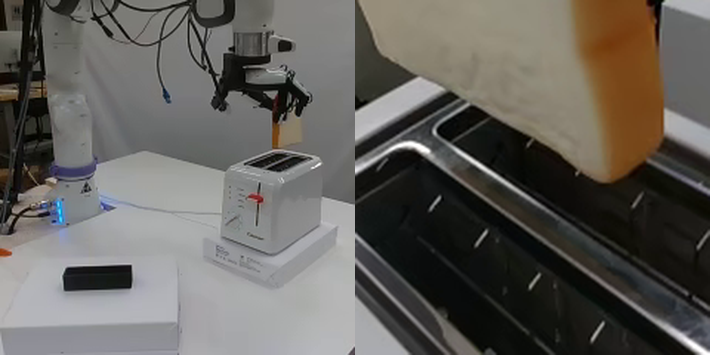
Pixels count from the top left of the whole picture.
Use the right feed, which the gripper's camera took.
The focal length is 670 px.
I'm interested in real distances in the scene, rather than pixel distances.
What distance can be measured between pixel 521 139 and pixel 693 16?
115.2 centimetres

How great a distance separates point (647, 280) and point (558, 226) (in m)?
0.03

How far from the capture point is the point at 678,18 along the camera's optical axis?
1349 millimetres

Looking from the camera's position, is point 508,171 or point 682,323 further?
point 508,171

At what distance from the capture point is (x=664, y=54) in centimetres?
141.1

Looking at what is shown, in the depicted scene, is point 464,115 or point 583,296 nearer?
point 583,296

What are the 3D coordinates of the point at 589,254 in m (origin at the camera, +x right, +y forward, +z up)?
(0.016, 0.197, -0.022)

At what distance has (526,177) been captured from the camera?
26.3cm

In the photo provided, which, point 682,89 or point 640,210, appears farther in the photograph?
point 682,89

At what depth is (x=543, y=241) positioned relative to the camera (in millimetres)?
202

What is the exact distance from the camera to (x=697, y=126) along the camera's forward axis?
0.763ft

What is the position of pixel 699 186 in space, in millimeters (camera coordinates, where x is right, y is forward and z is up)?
(52, 214, -3)

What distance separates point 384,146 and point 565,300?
8.5 centimetres

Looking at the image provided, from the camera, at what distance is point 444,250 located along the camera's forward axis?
24.0 cm

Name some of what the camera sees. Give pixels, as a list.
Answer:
- bread slice (501,10)

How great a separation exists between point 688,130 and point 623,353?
8.0cm

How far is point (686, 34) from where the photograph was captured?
1353mm

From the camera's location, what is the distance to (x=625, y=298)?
185mm
